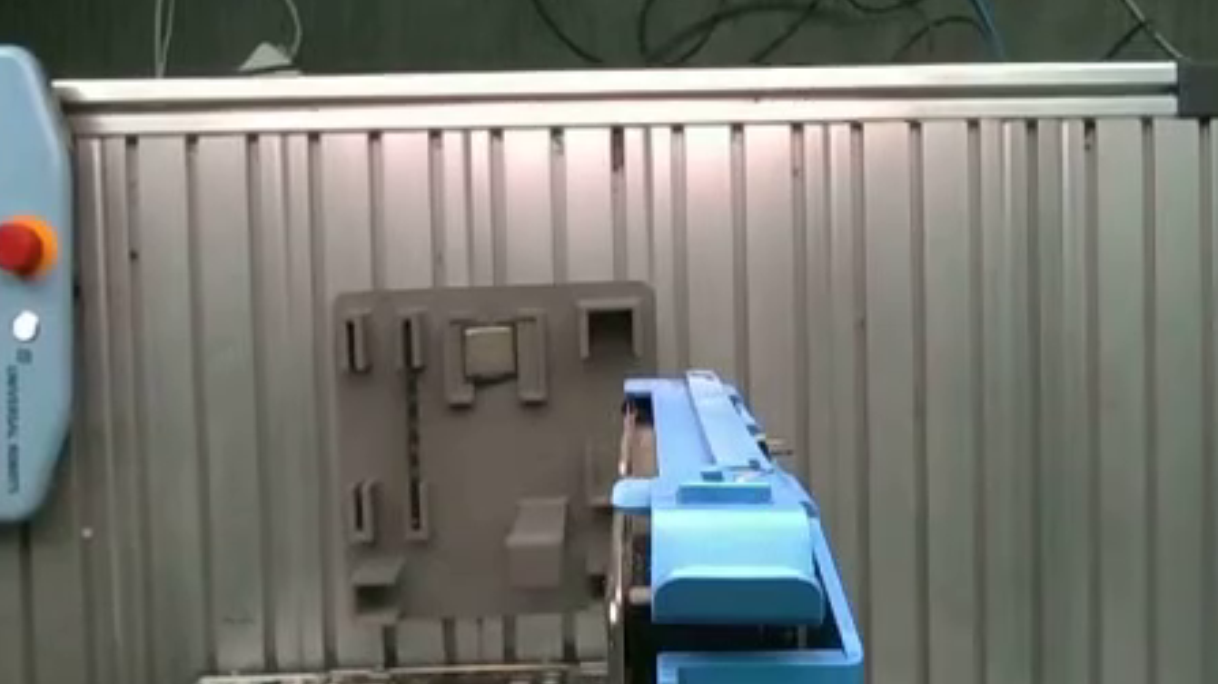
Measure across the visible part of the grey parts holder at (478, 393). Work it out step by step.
True size: about 21.5 cm
Edge pixels: (492, 290), (504, 614)
Size in pixels = sqrt((504 - 492)^2 + (614 - 290)^2) = 324 px
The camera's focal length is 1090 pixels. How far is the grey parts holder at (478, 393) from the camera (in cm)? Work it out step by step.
Distance = focal length * true size / size in pixels = 1090 * 21.5 / 324 = 72.3 cm
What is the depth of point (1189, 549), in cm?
73.7
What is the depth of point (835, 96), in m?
0.721
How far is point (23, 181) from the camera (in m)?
0.664
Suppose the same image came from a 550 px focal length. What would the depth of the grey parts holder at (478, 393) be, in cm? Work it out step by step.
Distance = focal length * true size / size in pixels = 550 * 21.5 / 324 = 36.5 cm
